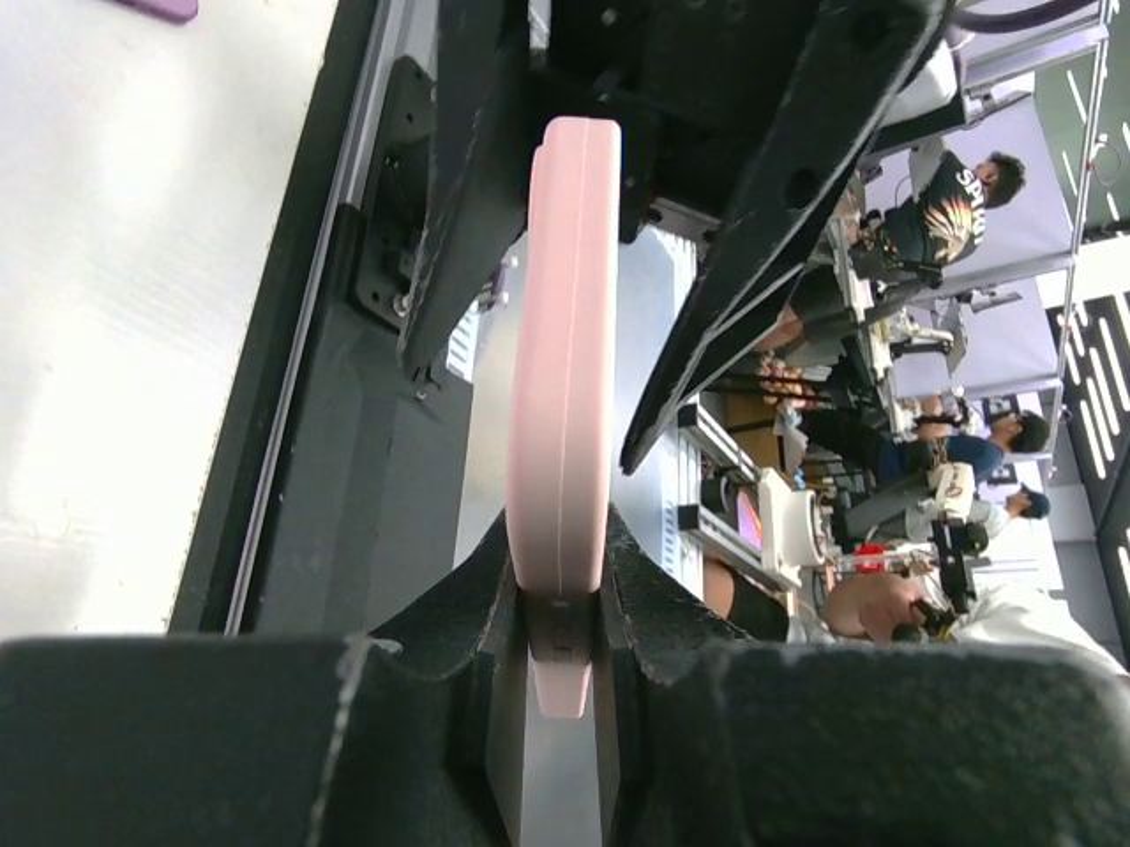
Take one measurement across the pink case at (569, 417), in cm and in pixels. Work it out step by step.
Real size: about 1.2 cm
Edges: (512, 414), (609, 420)
Size in pixels = sqrt((609 - 512)^2 + (420 - 414)^2) = 97 px
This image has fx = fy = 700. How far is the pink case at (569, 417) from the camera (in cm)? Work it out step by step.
Depth = focal length * real size / size in pixels = 700 * 1.2 / 97 = 8.7 cm
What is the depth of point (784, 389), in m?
3.631
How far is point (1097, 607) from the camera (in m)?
4.746
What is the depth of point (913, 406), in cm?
382.6
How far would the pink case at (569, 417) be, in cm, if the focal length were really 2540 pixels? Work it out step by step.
Depth = focal length * real size / size in pixels = 2540 * 1.2 / 97 = 31.4 cm
